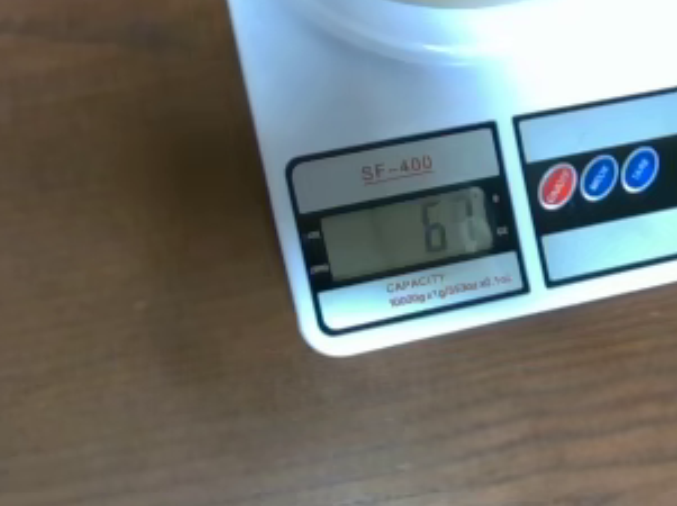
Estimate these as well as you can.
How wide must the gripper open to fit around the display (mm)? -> 20 mm.
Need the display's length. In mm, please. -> 50 mm.
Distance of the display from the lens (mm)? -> 225 mm.
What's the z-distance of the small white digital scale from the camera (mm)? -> 230 mm.
